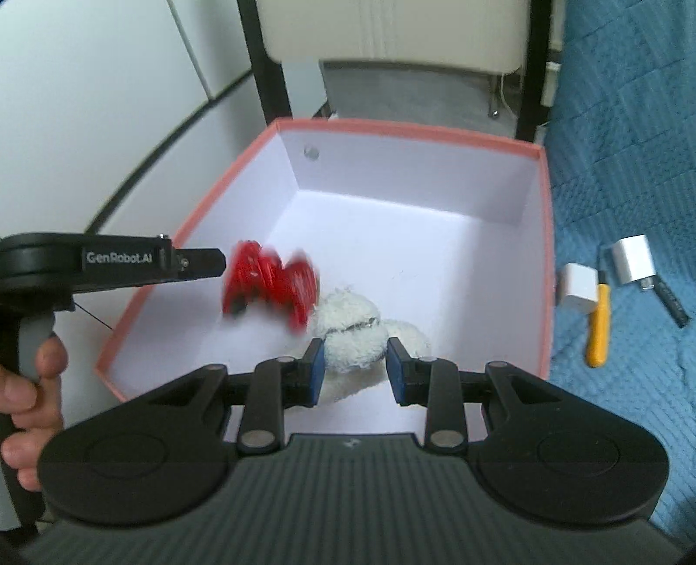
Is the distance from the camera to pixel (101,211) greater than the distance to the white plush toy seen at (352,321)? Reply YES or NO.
YES.
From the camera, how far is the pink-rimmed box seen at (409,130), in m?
It's roughly 0.288 m from the lens.
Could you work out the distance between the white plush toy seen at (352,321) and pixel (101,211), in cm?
Just about 41.0 cm.
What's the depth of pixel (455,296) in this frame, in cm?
30.4 cm or so.
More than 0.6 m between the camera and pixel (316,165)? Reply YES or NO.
NO.
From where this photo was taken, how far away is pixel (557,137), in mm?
About 239 mm from the camera.
